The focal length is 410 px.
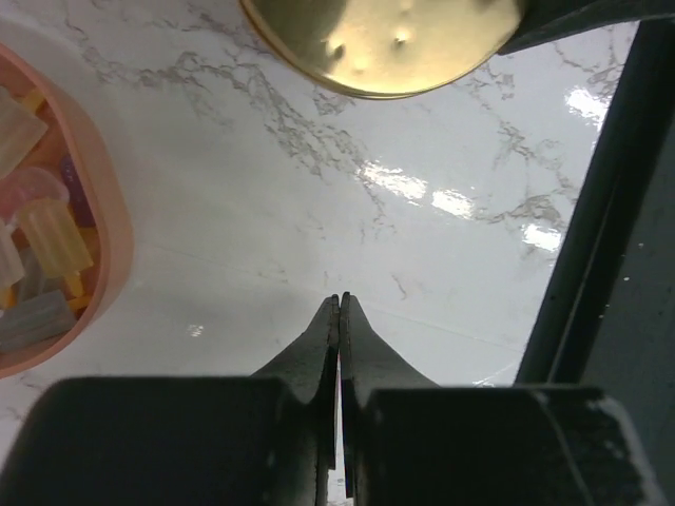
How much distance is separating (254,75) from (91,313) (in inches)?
4.31

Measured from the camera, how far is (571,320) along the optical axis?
0.231m

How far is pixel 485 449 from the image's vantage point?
0.031 metres

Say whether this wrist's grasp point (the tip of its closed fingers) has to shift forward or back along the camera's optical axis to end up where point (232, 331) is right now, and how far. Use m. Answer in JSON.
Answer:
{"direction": "forward", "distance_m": 0.029}

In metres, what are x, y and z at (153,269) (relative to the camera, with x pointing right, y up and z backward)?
(-0.078, -0.006, -0.168)

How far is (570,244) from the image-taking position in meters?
0.221

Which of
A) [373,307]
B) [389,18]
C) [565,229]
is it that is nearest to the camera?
[389,18]

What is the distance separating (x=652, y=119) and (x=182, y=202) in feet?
0.826

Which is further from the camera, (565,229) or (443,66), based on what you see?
(565,229)

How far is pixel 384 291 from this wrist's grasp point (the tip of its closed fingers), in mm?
49

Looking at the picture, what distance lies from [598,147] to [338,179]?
0.466 ft

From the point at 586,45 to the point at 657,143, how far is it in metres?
0.069

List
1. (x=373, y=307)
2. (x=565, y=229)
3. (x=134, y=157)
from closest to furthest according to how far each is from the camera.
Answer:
(x=134, y=157) < (x=373, y=307) < (x=565, y=229)

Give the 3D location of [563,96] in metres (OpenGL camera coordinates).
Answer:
(0.111, 0.080, -0.206)

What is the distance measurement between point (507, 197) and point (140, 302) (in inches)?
6.88

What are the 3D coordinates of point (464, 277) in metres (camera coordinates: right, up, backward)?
(0.059, -0.011, -0.203)

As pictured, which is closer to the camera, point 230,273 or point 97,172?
point 97,172

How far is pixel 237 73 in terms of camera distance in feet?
0.550

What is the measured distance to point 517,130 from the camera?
202mm

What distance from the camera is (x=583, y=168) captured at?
8.41 inches

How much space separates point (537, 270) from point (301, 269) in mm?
123

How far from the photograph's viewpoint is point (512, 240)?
208mm

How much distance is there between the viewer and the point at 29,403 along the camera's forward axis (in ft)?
0.532

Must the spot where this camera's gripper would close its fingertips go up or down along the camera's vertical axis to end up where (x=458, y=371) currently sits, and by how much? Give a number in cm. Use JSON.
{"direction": "down", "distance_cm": 4.1}

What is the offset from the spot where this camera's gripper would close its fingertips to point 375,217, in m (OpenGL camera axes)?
(0.016, 0.035, -0.039)

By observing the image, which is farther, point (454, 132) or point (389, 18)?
point (454, 132)

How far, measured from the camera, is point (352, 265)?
18.9cm
